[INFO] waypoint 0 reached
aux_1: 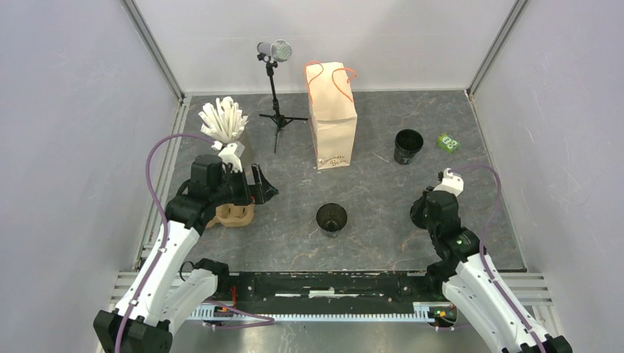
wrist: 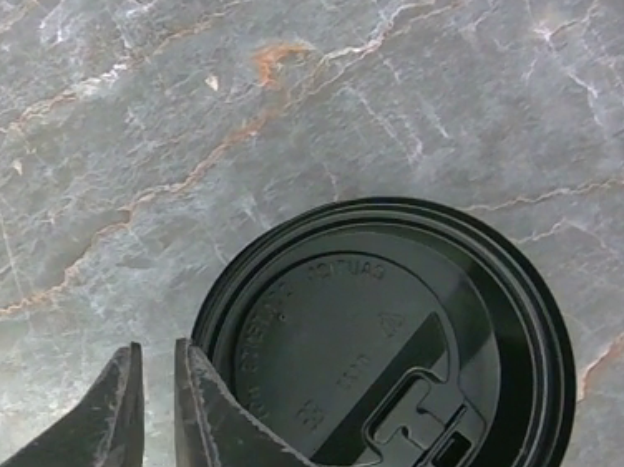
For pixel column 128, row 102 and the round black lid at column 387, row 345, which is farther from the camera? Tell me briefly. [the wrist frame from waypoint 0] pixel column 128, row 102
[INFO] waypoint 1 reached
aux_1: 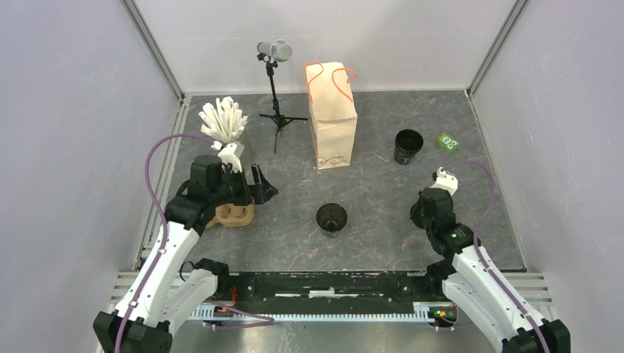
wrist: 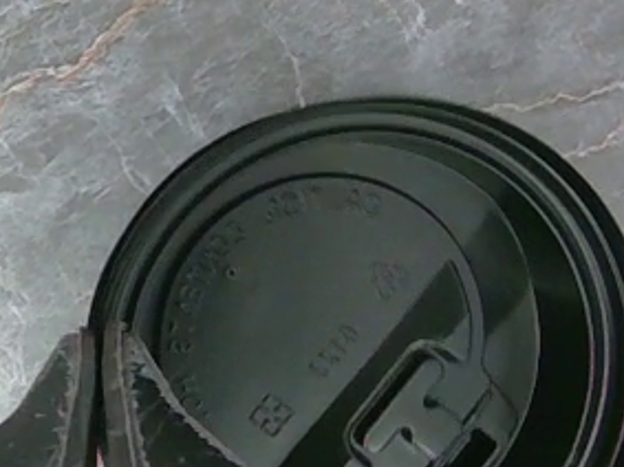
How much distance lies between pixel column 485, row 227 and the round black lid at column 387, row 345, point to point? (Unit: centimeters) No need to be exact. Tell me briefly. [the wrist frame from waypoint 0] That's roughly 5 centimeters.
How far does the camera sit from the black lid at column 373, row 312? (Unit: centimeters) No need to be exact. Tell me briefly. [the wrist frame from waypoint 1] 20 centimeters, roughly.
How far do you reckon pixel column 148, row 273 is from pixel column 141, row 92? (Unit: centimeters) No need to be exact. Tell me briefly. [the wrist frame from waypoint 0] I get 6 centimeters.
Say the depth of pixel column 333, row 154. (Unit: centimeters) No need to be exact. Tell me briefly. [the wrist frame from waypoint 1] Depth: 21 centimeters.
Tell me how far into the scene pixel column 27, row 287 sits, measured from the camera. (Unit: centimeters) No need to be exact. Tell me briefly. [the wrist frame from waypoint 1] Approximately 20 centimeters.
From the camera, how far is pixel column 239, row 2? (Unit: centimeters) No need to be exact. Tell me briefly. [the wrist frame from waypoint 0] 24 centimeters, roughly.
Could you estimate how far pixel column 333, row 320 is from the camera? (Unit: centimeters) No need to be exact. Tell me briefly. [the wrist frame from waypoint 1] The camera is 20 centimeters from pixel column 333, row 320.
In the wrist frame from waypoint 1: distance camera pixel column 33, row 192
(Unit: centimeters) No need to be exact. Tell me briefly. It's 20 centimeters away.
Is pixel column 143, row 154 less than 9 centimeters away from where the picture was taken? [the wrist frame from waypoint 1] nope
